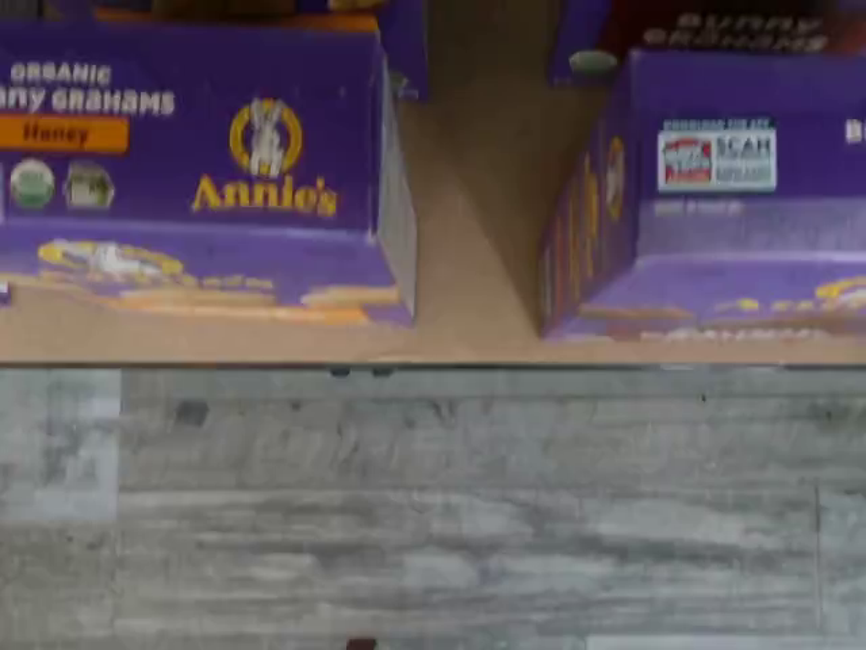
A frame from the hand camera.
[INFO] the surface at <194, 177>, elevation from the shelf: 20.0 cm
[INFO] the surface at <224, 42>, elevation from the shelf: 19.9 cm
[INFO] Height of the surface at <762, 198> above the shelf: 20.1 cm
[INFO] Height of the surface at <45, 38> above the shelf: 19.9 cm
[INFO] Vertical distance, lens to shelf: 37.6 cm
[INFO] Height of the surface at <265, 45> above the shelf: 19.9 cm
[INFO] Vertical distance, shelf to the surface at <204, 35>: 19.9 cm
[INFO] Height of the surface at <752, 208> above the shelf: 20.1 cm
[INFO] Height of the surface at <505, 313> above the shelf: 0.0 cm
